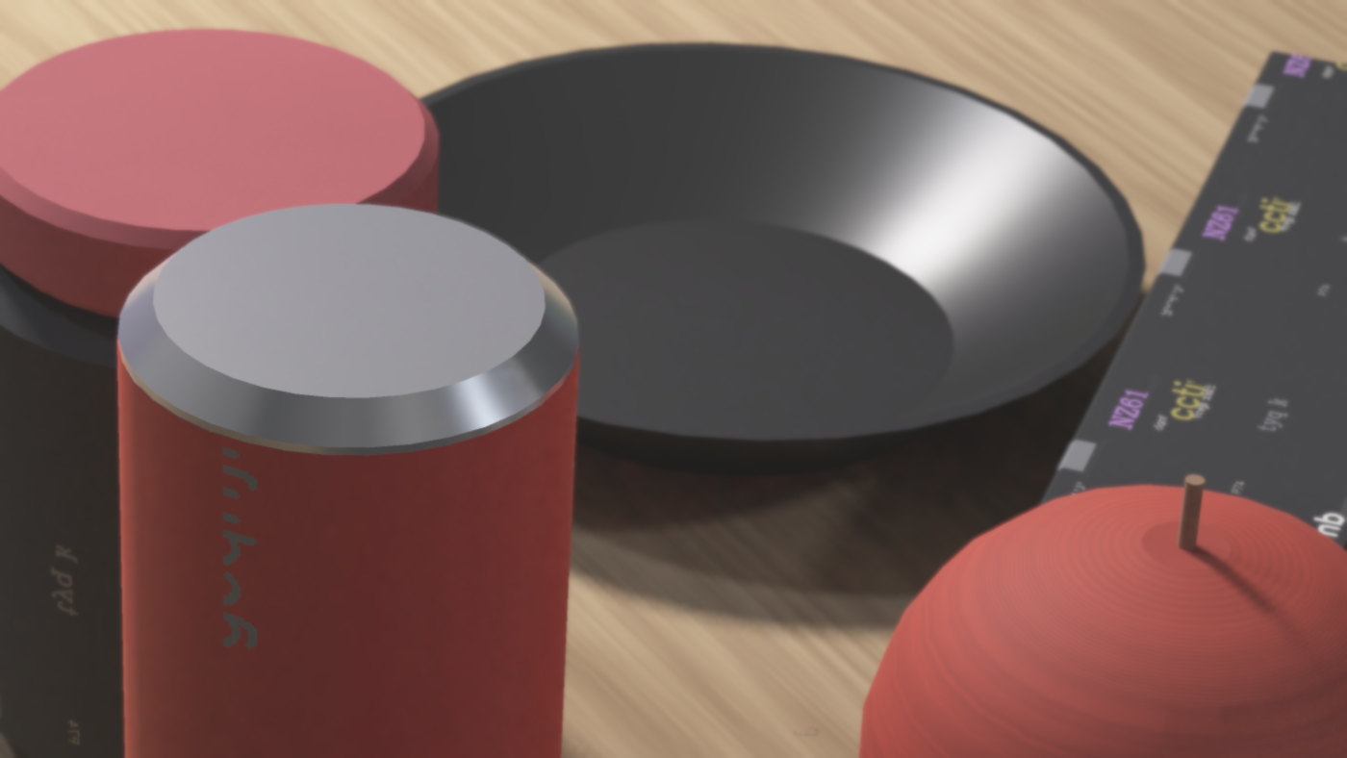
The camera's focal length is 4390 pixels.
Compute the depth of the plate at (787, 245) in camera coordinates.
a. 37.5 centimeters
b. 79.0 centimeters
b
Find the distance between pixel (675, 545) and the camera.
a. 71.0 centimeters
b. 153.5 centimeters
a
Please give distance of pixel (830, 614) from the plate at (787, 245).
a. 11.3 centimeters
b. 17.2 centimeters
a
When you look at this picture and think about how far things are from the camera, which would you say is nearer, pixel (84, 739) or pixel (139, 551)?
a. pixel (139, 551)
b. pixel (84, 739)
a
Camera-wise, pixel (396, 193) or pixel (322, 410), which is closer?
a. pixel (322, 410)
b. pixel (396, 193)
a
Is pixel (298, 662) in front of pixel (830, 614), as seen from the camera?
a. Yes
b. No
a
